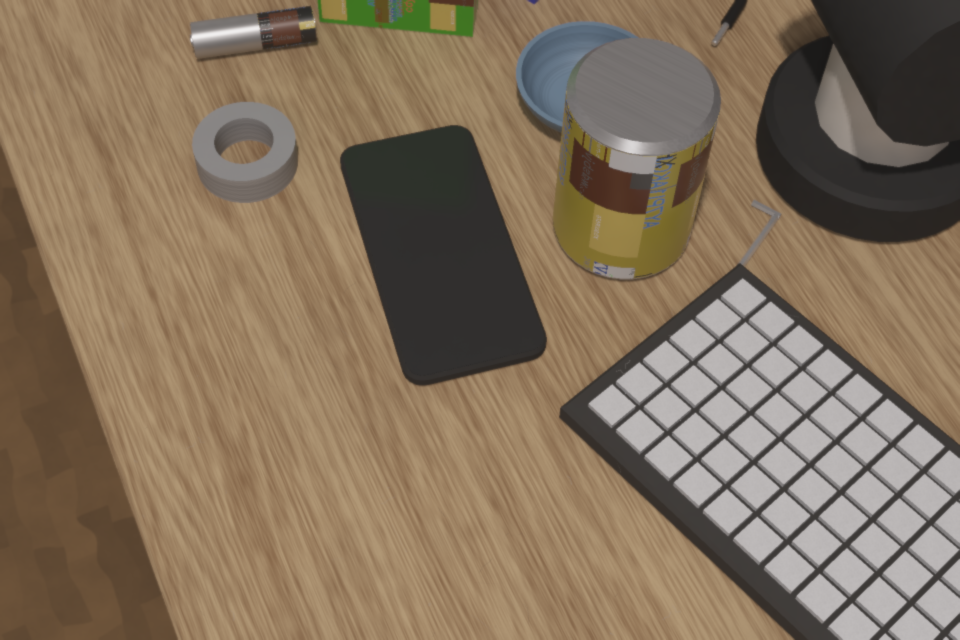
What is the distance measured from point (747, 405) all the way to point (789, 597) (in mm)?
98

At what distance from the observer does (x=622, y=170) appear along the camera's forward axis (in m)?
0.701

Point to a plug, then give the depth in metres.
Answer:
[729,19], 0.873 metres

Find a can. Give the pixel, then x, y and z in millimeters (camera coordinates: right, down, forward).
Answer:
(633,156), at (71, -76, 691)

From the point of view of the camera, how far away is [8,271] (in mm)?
1890

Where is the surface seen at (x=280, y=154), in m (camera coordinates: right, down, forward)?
(-0.107, -0.089, 0.795)

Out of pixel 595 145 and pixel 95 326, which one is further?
pixel 95 326

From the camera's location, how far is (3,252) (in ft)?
6.252

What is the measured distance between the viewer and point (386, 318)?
2.490ft

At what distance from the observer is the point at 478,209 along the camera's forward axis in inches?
31.18

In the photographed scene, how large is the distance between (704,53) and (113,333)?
0.375 metres

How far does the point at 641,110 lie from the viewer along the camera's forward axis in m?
0.698

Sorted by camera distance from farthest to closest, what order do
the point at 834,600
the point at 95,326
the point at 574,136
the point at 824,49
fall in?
the point at 824,49 → the point at 95,326 → the point at 574,136 → the point at 834,600

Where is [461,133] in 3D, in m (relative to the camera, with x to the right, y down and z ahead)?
(-0.010, -0.103, 0.820)

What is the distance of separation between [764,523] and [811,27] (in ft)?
1.104

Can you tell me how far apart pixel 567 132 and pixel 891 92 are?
0.501 feet

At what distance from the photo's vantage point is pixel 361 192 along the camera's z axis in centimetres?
79.6

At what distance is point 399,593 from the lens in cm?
68.1

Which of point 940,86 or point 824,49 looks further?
point 824,49
